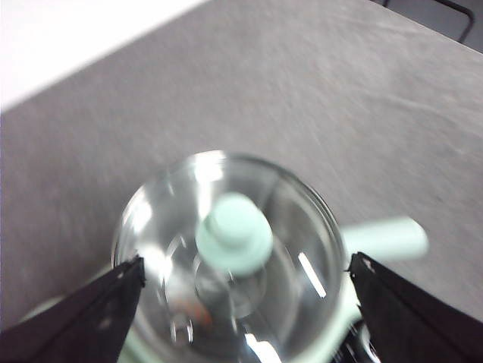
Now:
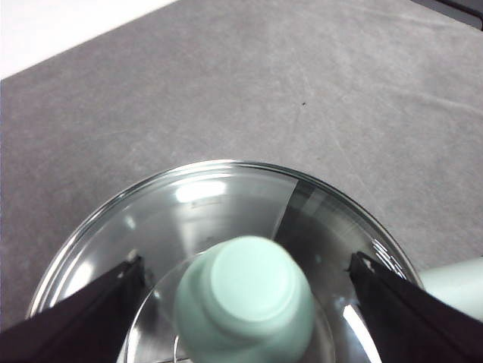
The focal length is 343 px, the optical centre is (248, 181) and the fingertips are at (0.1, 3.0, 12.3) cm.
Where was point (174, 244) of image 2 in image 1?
[193, 208]
